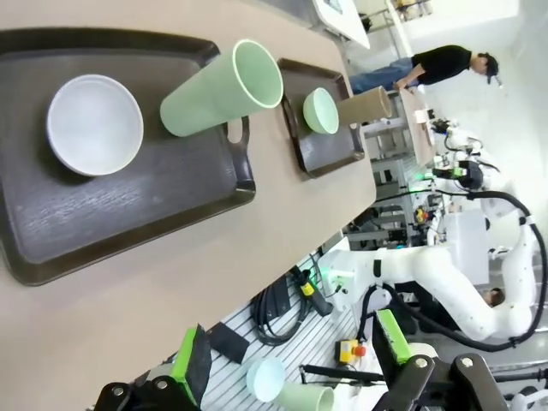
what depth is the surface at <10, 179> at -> 0.25 metres
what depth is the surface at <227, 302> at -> 0.54 metres
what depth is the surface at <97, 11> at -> 0.34 metres
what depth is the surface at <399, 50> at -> 3.26 metres
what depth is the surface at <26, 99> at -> 0.26 metres
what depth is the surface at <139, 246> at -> 0.40 metres
